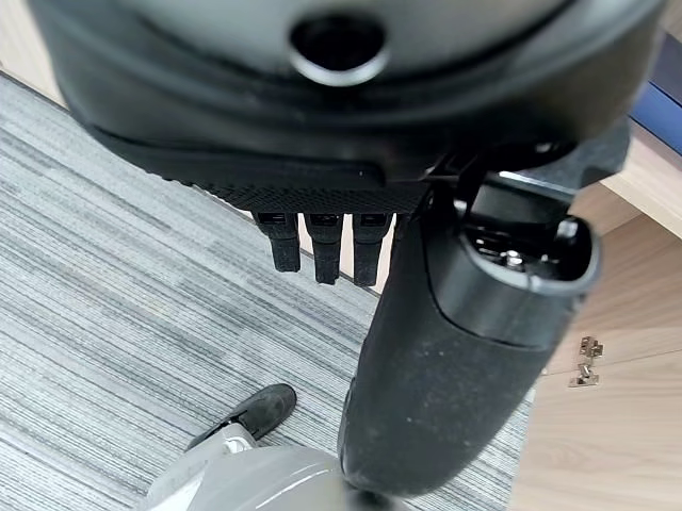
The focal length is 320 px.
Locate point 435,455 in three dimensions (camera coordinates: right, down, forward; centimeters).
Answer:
(2.0, 4.7, 8.1)

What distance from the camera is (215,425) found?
1.740 ft

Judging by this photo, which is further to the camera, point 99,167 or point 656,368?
point 99,167

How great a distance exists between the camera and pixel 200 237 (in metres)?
0.632

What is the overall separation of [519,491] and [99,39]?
815 millimetres

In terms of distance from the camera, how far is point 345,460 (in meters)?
0.102

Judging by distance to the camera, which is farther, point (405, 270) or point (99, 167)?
point (99, 167)

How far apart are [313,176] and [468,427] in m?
0.064

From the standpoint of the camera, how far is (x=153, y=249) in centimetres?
60.1

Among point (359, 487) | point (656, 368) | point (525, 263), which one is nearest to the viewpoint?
point (525, 263)

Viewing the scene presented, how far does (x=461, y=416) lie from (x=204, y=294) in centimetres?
60.5

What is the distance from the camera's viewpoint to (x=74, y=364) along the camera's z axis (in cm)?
51.1

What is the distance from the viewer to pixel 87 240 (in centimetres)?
57.6

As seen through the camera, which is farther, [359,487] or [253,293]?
[253,293]

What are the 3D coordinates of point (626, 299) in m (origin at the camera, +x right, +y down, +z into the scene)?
(0.464, 0.057, 0.562)

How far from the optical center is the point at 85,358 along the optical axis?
51.8cm

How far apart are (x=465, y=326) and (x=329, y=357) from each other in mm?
591

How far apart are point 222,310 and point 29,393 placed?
290mm

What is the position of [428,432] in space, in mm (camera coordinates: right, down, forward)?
(17, 39, 77)

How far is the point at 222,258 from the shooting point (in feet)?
2.063

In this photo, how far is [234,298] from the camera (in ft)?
2.002

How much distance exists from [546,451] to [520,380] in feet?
2.283

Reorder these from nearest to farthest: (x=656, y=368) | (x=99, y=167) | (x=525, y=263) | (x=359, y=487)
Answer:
(x=525, y=263), (x=359, y=487), (x=656, y=368), (x=99, y=167)
